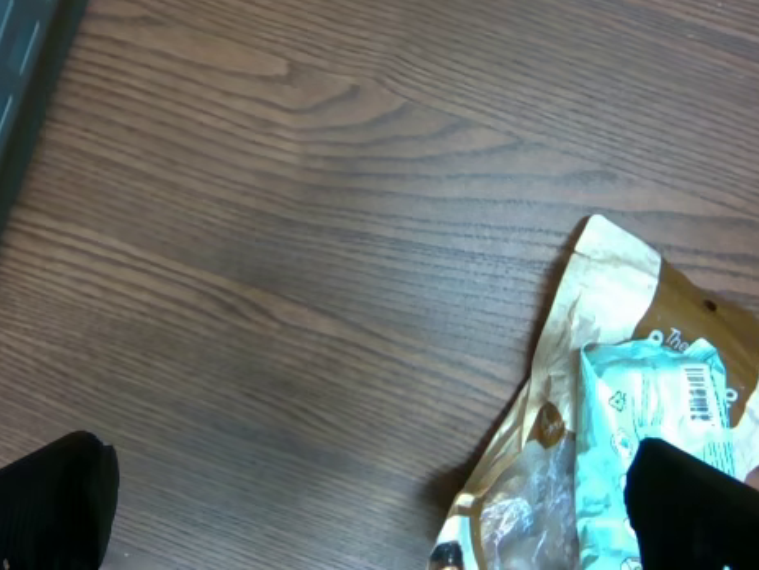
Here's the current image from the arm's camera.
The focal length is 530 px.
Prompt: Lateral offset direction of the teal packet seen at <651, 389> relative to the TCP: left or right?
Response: Right

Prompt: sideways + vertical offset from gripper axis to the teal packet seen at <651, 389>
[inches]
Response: Right by 5.2 inches; down by 3.1 inches

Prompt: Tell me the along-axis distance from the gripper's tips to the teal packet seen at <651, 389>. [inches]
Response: 4.8 inches

